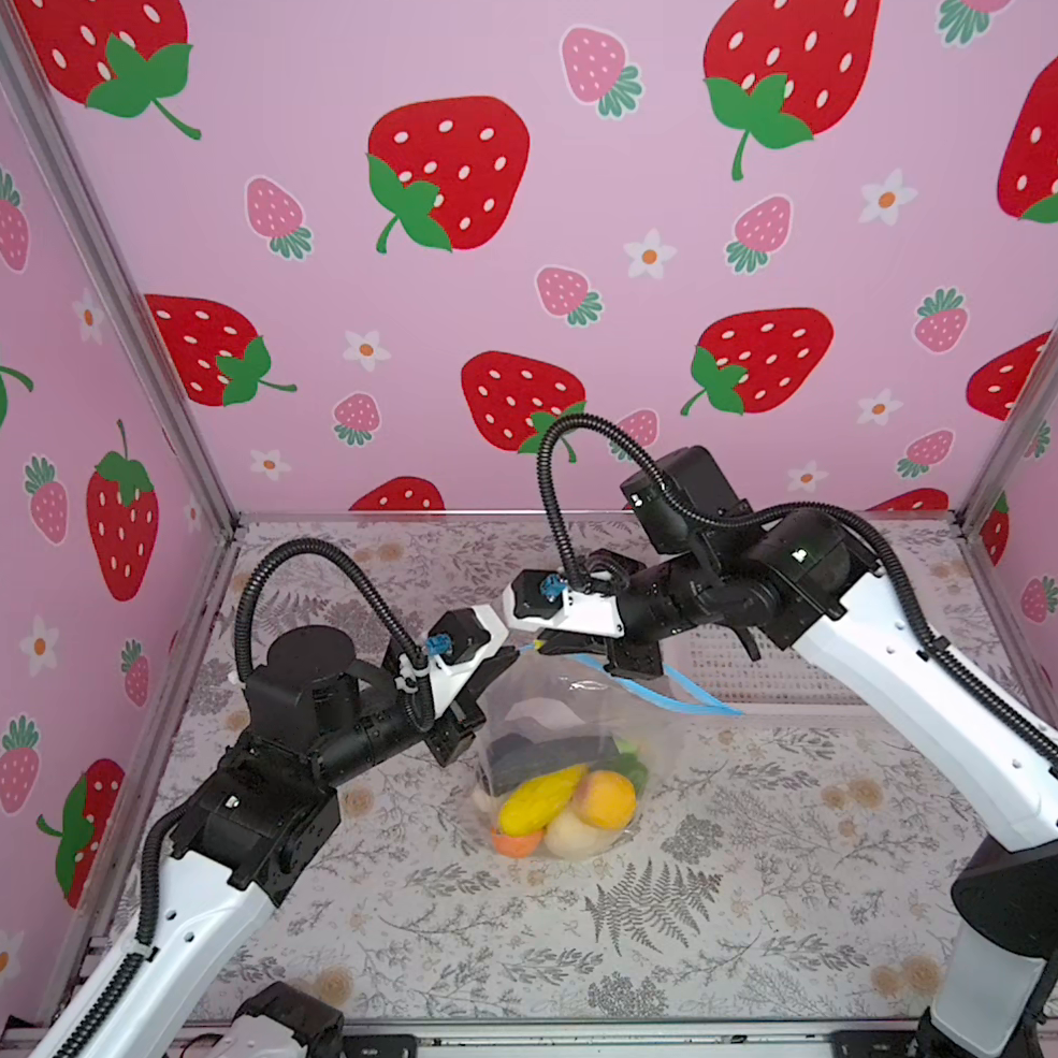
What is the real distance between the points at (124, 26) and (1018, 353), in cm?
111.8
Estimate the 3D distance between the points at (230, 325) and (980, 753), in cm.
98.6
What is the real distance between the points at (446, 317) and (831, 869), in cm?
82.0
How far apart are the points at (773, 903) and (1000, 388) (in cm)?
78.0
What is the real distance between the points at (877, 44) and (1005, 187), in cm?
23.8
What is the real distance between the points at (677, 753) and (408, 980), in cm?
40.2
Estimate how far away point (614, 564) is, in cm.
62.9
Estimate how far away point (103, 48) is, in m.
0.785
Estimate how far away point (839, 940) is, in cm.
84.2
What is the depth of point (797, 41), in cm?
79.3
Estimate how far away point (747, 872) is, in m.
0.891
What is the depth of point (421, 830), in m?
0.921
